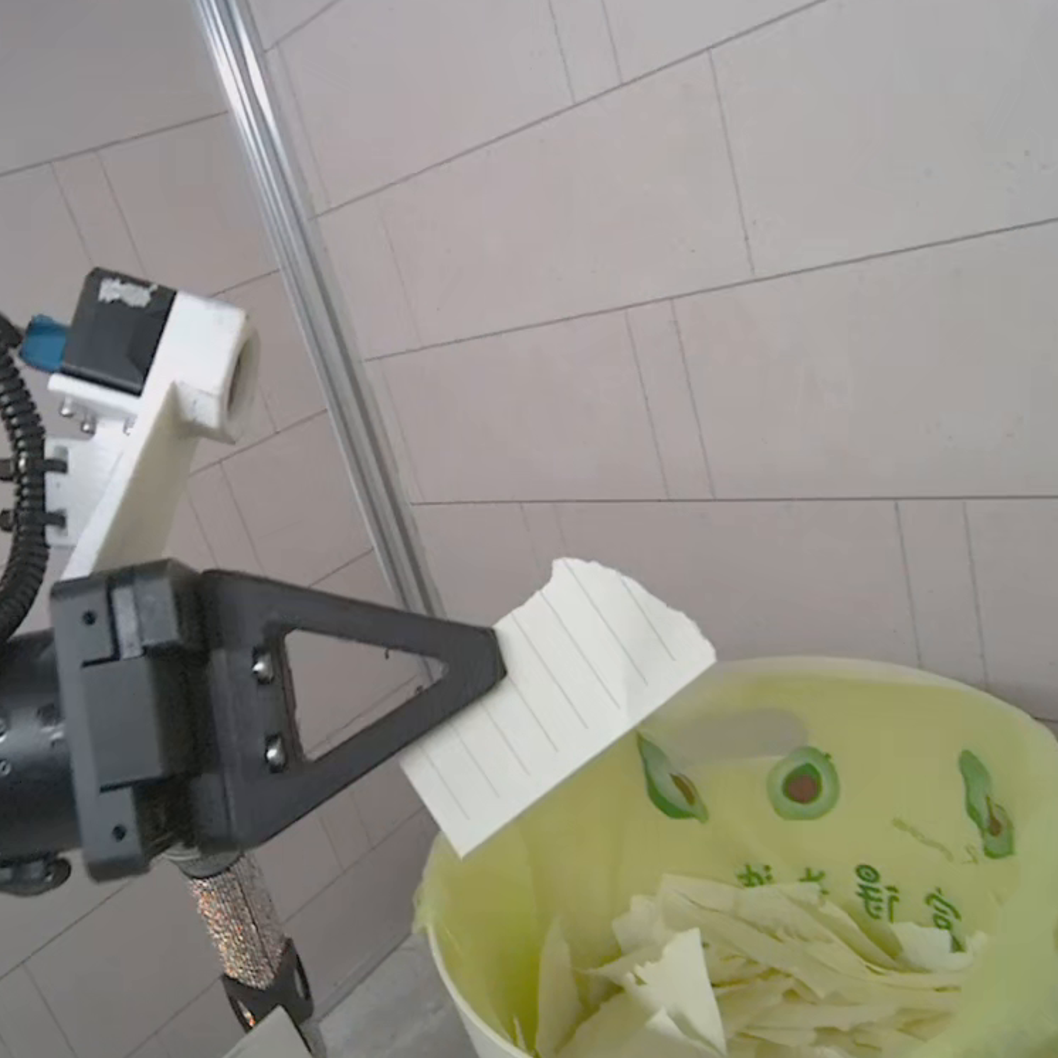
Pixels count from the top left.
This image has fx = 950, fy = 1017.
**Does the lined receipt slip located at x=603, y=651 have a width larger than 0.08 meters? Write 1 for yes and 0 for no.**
0

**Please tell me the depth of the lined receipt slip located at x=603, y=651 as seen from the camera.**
262 millimeters

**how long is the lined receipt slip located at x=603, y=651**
83 millimeters

